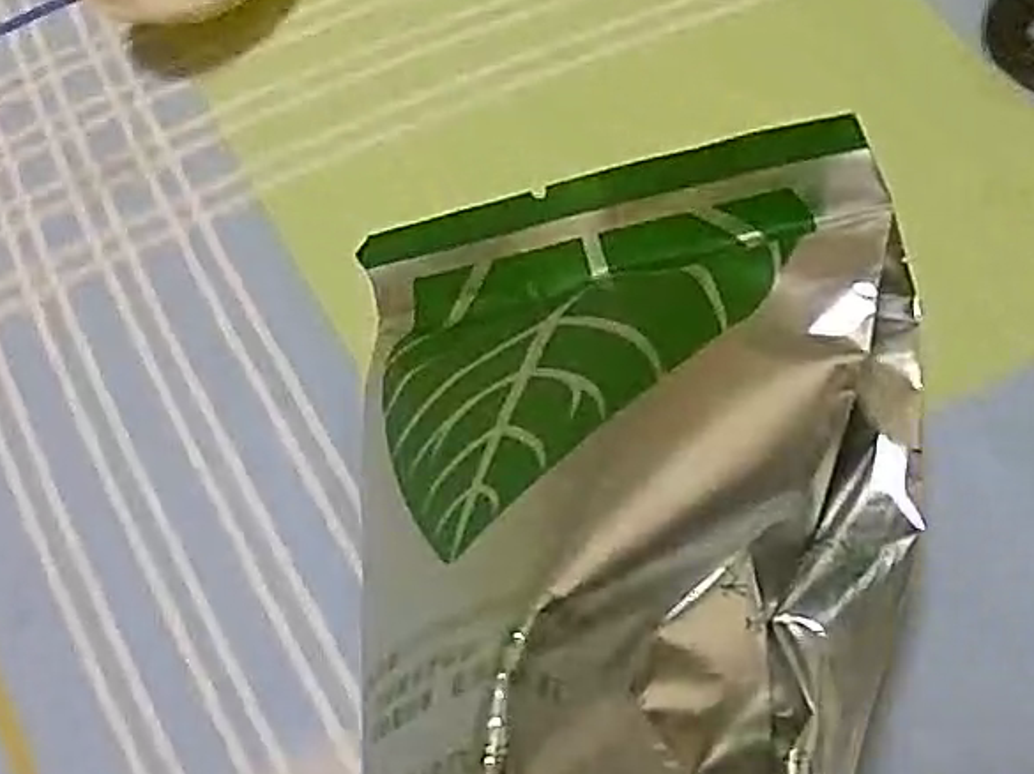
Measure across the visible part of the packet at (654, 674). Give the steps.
Real size: about 5.4 cm
Opposite edges: (366, 677), (882, 673)
Apparent size = sqrt((882 - 366)^2 + (677 - 673)^2) = 516 px
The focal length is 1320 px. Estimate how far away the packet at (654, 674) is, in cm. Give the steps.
Distance = focal length * real size / apparent size = 1320 * 5.4 / 516 = 13.8 cm
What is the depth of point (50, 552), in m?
0.193
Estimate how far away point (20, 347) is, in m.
0.207
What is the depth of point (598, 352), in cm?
14.0
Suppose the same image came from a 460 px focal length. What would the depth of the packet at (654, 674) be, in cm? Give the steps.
Distance = focal length * real size / apparent size = 460 * 5.4 / 516 = 4.8 cm
